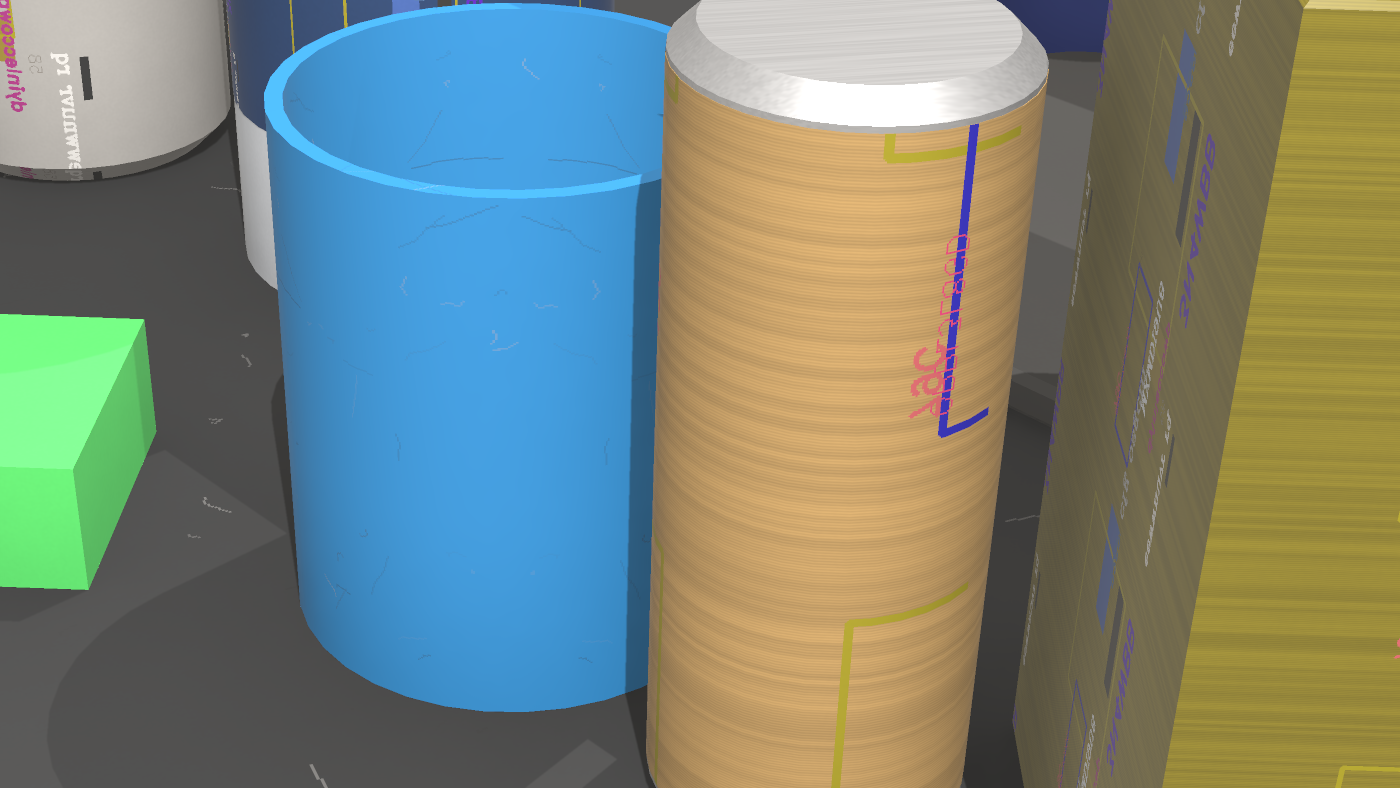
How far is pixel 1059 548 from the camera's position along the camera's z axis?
346 millimetres

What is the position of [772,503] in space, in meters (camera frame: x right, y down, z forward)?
(0.010, 0.016, 0.318)

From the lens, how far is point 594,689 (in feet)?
1.273

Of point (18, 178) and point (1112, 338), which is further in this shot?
point (18, 178)

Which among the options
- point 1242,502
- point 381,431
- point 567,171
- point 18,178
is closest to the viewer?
point 1242,502

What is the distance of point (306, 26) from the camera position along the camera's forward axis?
47.3 cm

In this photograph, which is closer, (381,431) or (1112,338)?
(1112,338)

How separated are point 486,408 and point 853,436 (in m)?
0.072

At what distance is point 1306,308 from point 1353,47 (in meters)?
0.029

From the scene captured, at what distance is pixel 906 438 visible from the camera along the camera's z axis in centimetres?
31.2

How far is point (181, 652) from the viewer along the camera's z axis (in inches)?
15.66

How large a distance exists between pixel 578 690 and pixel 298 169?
103 millimetres

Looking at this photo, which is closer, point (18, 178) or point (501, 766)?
point (501, 766)

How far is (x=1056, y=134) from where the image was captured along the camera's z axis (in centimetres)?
58.2

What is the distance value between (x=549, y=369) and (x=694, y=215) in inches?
2.22

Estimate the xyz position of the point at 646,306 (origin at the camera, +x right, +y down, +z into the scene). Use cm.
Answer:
(-0.9, -1.4, 35.4)

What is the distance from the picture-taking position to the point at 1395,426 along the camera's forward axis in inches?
9.56

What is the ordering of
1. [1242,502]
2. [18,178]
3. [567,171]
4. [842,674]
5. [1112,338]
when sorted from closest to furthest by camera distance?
[1242,502]
[1112,338]
[842,674]
[567,171]
[18,178]

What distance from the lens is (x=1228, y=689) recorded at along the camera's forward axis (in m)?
0.261

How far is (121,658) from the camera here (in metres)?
0.396

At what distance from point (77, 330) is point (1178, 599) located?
257mm

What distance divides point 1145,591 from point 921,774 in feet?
0.256

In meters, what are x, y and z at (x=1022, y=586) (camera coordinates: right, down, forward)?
(0.061, 0.037, 0.424)
